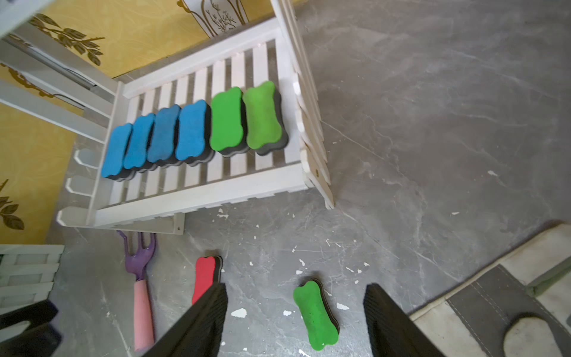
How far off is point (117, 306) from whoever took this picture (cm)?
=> 38
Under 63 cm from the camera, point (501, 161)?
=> Yes
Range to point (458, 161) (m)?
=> 0.28
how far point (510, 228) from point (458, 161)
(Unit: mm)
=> 92
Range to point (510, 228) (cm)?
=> 24
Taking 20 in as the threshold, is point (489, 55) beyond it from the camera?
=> No
